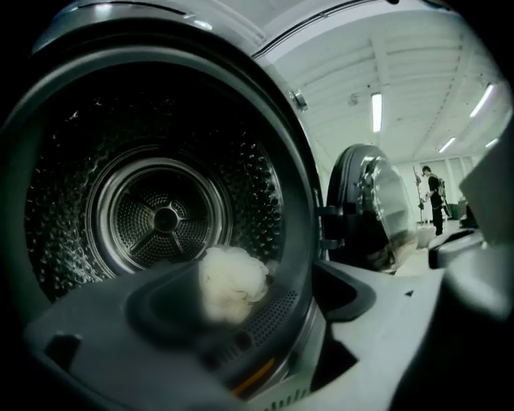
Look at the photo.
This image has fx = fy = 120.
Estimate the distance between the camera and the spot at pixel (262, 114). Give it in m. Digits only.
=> 0.148
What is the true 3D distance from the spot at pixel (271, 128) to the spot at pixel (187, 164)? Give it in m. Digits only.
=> 0.451
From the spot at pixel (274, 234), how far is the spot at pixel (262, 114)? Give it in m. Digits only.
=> 0.338
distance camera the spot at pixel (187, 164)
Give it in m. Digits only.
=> 0.474
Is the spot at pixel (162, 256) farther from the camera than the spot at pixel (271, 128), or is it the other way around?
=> spot at pixel (162, 256)
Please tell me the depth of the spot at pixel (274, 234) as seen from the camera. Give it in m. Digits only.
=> 0.394
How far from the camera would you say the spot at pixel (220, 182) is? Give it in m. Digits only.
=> 0.551
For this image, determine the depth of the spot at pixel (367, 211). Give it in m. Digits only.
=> 0.193
